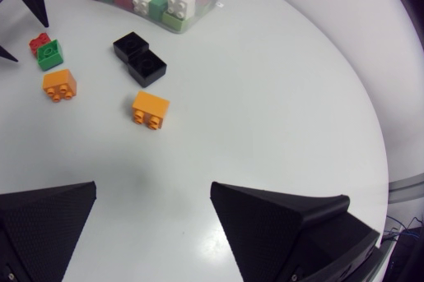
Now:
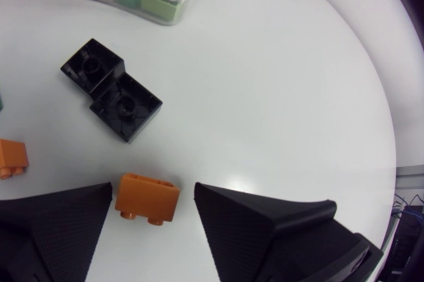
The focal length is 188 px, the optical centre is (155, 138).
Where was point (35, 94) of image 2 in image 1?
[90, 58]
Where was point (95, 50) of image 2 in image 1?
[133, 37]
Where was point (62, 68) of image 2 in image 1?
[113, 43]
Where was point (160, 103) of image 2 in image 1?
[165, 65]
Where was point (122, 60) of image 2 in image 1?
[148, 44]
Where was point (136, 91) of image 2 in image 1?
[153, 59]
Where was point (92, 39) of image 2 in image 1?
[132, 32]
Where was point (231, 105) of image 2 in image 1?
[210, 79]
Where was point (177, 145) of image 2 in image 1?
[173, 94]
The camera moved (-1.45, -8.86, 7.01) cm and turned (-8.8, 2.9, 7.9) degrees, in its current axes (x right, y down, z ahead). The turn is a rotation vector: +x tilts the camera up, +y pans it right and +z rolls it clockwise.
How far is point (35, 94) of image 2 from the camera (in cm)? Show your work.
In image 1: (90, 58)
Lens distortion: too large to triangulate
Depth: about 12.7 cm
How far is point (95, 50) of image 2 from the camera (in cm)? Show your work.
In image 1: (133, 37)
Lens distortion: too large to triangulate
Depth: about 11.3 cm
